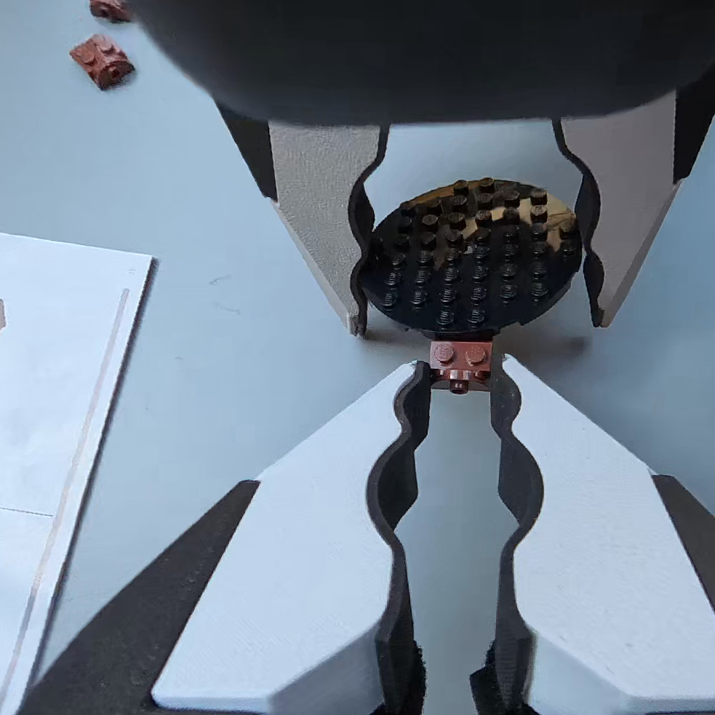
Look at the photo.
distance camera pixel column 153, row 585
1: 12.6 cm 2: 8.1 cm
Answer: 2: 8.1 cm
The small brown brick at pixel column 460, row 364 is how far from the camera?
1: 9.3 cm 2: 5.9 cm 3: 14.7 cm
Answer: 3: 14.7 cm
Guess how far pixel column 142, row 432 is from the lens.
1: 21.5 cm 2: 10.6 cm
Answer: 1: 21.5 cm
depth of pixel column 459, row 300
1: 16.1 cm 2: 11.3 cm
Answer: 1: 16.1 cm
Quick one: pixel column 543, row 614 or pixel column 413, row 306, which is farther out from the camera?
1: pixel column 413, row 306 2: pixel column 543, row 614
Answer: 1: pixel column 413, row 306
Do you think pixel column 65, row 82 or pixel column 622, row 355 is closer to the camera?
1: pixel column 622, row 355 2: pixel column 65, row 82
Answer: 1: pixel column 622, row 355
